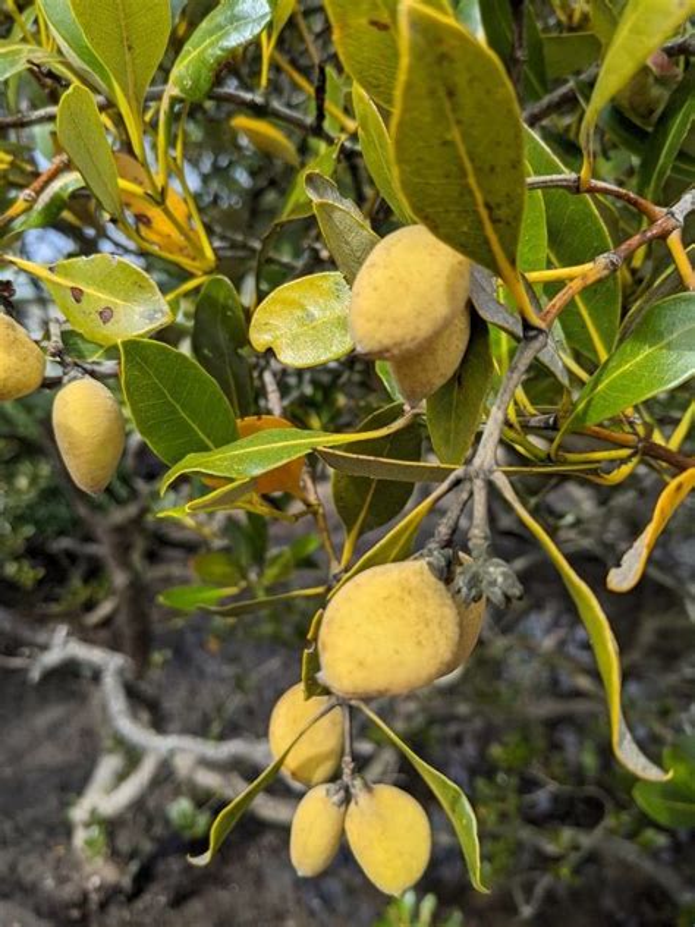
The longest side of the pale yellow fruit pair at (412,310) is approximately 0.031 meters.
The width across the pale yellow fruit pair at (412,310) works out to 0.021 meters.
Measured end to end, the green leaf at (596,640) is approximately 0.060 meters.
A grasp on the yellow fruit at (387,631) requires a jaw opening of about 0.024 meters.
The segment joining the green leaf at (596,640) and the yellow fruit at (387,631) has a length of 0.038 meters.
